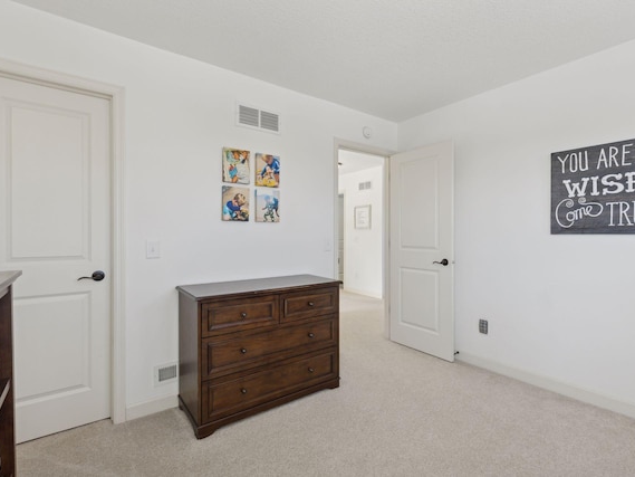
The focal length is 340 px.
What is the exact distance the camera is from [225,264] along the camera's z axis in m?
2.71

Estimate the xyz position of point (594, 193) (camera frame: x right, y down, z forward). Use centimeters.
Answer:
(204, -33, 244)

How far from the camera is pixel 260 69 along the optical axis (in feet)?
8.92

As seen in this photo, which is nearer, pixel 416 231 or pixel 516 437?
pixel 516 437

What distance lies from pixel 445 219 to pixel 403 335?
4.54 feet

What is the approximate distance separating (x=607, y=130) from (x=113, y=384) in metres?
3.88

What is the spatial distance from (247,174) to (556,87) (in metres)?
2.57

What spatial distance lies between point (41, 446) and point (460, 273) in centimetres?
344

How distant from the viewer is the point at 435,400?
2521mm

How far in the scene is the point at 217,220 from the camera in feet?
8.76

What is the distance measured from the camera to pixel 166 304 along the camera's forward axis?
246 cm

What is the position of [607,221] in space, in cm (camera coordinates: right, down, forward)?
(209, -12, 238)

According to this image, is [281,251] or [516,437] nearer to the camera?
[516,437]

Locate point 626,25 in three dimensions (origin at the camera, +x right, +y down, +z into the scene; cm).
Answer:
(196, -135, 209)

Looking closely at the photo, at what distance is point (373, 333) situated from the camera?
4198 millimetres

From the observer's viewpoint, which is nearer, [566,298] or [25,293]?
[25,293]

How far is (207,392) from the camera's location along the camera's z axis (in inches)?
83.6

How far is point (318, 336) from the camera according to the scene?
8.70 feet

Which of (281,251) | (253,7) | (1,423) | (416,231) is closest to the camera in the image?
(1,423)

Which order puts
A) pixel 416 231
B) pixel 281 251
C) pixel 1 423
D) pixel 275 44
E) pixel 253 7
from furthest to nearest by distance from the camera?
1. pixel 416 231
2. pixel 281 251
3. pixel 275 44
4. pixel 253 7
5. pixel 1 423

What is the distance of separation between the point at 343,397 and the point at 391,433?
1.80 ft

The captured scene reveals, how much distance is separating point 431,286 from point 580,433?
1619 millimetres

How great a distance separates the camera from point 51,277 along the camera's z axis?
2.14 m
